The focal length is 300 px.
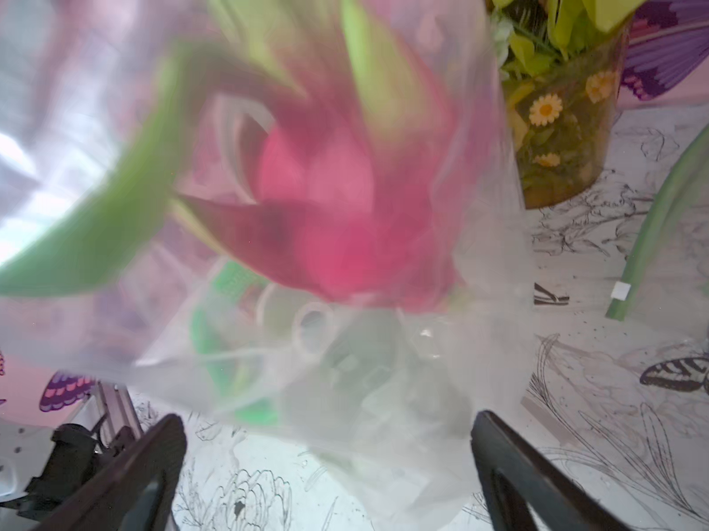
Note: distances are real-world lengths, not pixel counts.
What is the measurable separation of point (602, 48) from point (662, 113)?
18.2 cm

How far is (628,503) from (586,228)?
23.7cm

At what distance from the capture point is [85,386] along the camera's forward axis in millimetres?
620

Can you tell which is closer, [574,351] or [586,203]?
[574,351]

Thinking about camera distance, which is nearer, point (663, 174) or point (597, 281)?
point (597, 281)

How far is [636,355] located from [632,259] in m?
0.07

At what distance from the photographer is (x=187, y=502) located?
376 millimetres

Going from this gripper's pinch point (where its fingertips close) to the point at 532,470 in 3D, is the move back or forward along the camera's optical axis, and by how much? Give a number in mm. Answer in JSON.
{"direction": "back", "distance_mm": 21}

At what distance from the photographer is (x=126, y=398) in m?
0.56

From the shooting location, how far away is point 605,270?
0.32 meters

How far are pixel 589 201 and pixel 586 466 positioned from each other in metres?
0.26

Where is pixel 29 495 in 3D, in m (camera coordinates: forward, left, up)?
(0.305, 0.368, -0.243)

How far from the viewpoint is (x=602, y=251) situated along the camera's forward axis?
0.33 metres

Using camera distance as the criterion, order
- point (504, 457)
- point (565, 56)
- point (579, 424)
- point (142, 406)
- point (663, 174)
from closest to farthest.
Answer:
point (504, 457)
point (579, 424)
point (565, 56)
point (663, 174)
point (142, 406)

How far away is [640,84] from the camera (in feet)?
1.38

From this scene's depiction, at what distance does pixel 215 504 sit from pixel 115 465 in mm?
388

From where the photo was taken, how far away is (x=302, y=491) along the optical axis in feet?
1.06

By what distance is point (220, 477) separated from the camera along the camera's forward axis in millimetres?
375

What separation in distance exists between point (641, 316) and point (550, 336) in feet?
0.23

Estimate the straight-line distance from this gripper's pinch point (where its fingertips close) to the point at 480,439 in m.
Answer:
0.05

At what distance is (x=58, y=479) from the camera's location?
337 millimetres

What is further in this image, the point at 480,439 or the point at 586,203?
the point at 586,203

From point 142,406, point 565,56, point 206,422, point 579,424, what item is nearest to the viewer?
point 579,424

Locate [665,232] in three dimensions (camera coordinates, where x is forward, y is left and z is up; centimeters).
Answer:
(31.7, -29.6, 2.9)

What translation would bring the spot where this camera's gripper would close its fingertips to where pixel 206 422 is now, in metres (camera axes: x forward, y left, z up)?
(0.339, 0.217, -0.173)

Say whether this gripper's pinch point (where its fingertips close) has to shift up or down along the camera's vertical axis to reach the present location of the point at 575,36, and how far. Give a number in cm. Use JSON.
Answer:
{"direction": "up", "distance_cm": 23.8}

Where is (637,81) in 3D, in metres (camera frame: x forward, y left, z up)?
(0.421, -0.364, 0.223)
